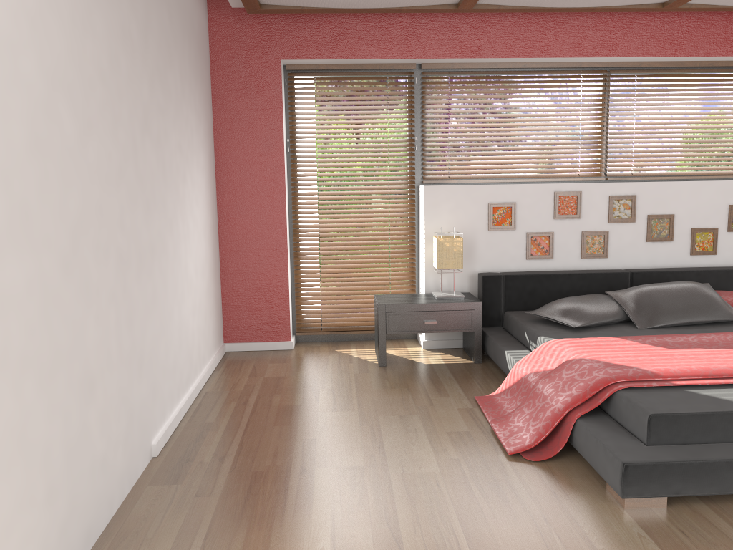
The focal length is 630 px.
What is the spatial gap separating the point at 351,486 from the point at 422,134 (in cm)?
298

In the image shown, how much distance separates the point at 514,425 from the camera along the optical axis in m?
3.03

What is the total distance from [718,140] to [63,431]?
16.3ft

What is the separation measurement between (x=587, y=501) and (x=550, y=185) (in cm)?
272

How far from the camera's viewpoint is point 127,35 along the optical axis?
2665mm

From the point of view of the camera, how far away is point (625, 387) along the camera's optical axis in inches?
107

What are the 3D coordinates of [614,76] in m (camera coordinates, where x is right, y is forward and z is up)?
(1.88, 4.80, 1.50)

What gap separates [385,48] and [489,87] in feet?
2.79

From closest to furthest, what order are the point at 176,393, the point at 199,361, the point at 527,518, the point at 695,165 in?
the point at 527,518 < the point at 176,393 < the point at 199,361 < the point at 695,165

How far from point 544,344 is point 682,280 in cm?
167

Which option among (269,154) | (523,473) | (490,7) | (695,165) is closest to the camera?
(523,473)

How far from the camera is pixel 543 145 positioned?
16.1 feet

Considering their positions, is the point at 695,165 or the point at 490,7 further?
the point at 695,165

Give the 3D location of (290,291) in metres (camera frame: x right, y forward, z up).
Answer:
(-0.58, 4.83, -0.12)

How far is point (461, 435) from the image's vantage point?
10.0 ft

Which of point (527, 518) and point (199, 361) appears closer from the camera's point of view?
point (527, 518)

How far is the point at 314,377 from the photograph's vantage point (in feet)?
13.3

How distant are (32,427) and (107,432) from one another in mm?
590

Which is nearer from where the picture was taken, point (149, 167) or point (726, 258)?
point (149, 167)

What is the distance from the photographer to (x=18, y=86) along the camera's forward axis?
1720mm

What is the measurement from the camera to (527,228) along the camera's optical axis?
4.65m

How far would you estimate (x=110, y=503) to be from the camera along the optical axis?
2335 mm

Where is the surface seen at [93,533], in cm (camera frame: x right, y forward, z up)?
(-93, 217, -88)
